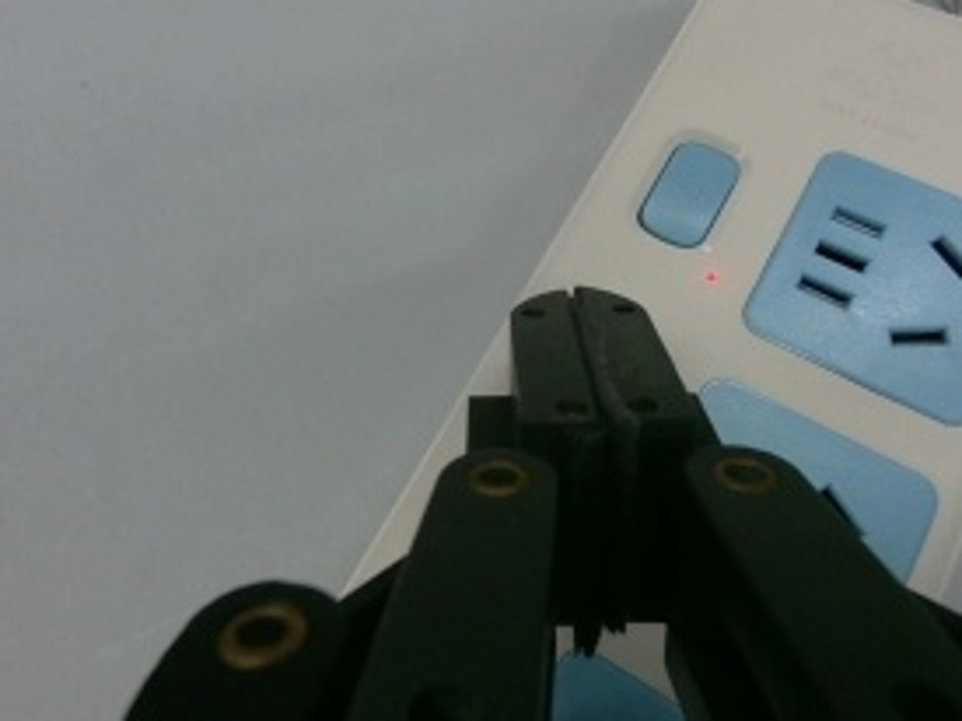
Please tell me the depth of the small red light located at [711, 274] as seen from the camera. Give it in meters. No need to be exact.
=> 0.12 m or so.
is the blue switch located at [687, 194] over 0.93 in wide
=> no
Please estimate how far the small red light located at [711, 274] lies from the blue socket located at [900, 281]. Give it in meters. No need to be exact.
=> Best guess: 0.03 m.
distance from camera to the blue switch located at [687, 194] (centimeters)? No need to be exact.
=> Around 12 cm.
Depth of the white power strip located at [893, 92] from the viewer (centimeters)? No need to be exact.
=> Maybe 12 cm.
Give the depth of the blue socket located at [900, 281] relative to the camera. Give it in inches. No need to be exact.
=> It's roughly 4 in from the lens.
